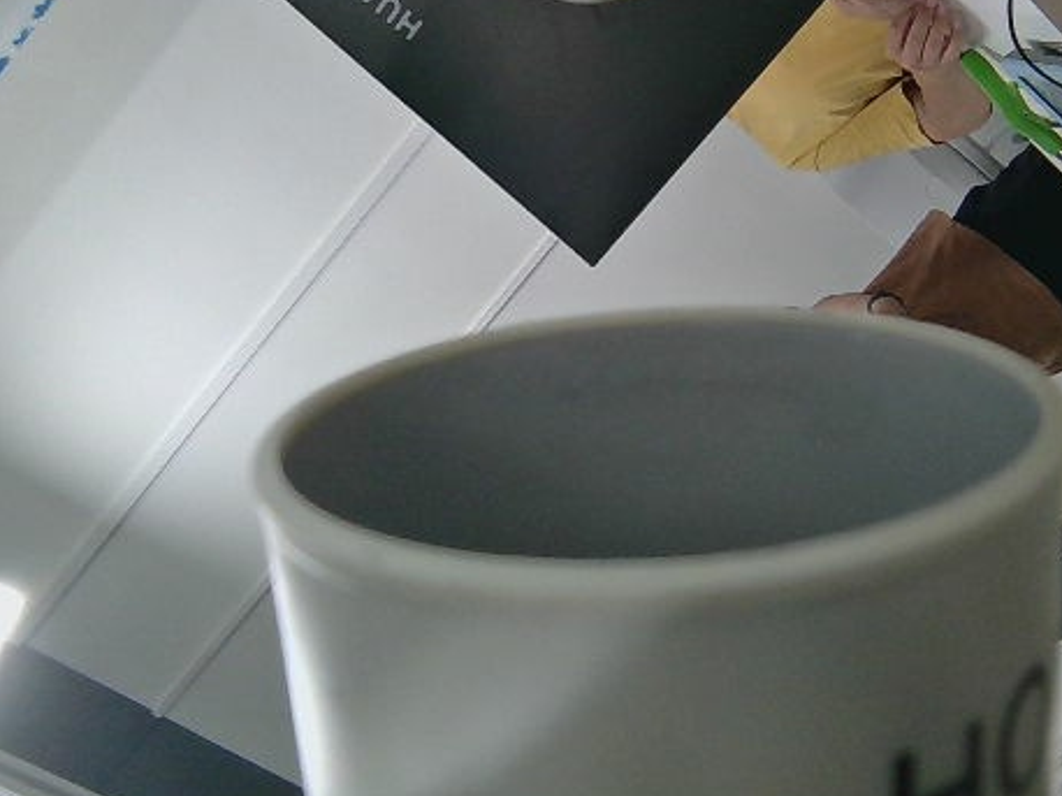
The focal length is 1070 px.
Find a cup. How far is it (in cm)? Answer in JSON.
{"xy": [655, 567], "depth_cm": 7.9}
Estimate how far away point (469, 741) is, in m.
0.084
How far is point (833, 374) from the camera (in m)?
0.146
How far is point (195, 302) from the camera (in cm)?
266.4
